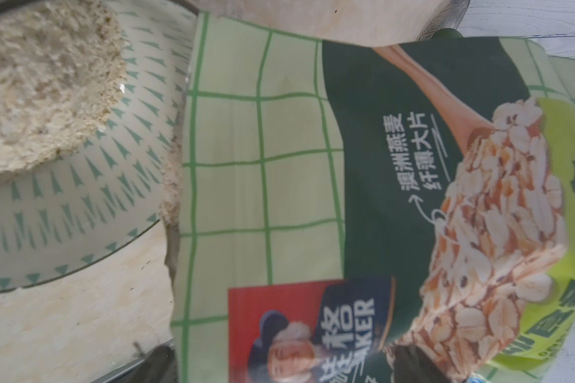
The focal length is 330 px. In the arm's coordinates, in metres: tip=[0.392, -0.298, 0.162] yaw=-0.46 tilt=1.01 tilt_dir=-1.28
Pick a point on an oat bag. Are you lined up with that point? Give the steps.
Oat bag: at (398, 194)
Where the gripper would land if lowered straight down: (75, 128)
Offset right in the picture ≈ 0.054 m
Offset up in the picture ≈ 0.012 m, after correcting for the viewing angle (in raw pixels, the point is below the landing spot)
Picture right, in the arm's axes = (cos(yaw), sin(yaw)) = (cos(-0.46), sin(-0.46)) = (0.896, -0.444)
Picture up, in the arm's axes = (-sin(yaw), cos(yaw)) = (0.444, 0.896)
Move = offset right · picture right + offset up · picture up = 0.054 · (0.896, -0.444) + 0.012 · (0.444, 0.896) = (0.054, -0.013) m
Target = tip + move = (0.392, -0.298) + (0.054, -0.013) = (0.446, -0.311) m
Length of the move = √(0.054² + (-0.013)²) = 0.056 m
Lined up (within 0.02 m)? 0.056 ≥ 0.02, so no
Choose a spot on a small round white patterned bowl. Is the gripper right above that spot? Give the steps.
Small round white patterned bowl: at (9, 236)
Where the gripper would land if lowered straight down: (75, 128)
Offset right in the picture ≈ -0.047 m
Offset up in the picture ≈ -0.028 m
Picture right, in the arm's axes = (cos(yaw), sin(yaw)) = (cos(-0.46), sin(-0.46)) = (0.896, -0.444)
Picture up, in the arm's axes = (-sin(yaw), cos(yaw)) = (0.444, 0.896)
Move = offset right · picture right + offset up · picture up = -0.047 · (0.896, -0.444) + (-0.028) · (0.444, 0.896) = (-0.055, -0.004) m
Target = tip + move = (0.392, -0.298) + (-0.055, -0.004) = (0.337, -0.302) m
Length of the move = √((-0.055)² + (-0.004)²) = 0.055 m
Lined up (within 0.02 m)? 0.055 ≥ 0.02, so no
